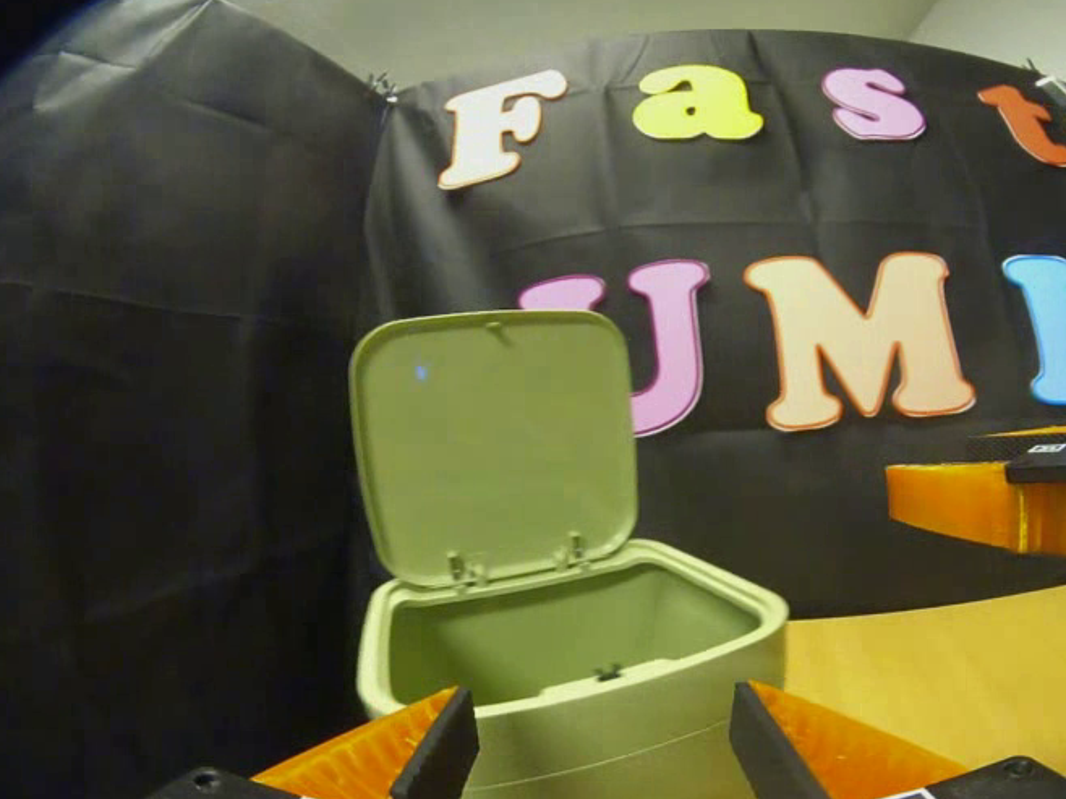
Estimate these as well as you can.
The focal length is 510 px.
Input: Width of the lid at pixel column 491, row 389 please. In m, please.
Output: about 0.191 m
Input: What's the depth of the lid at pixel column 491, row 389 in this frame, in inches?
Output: about 12.8 in
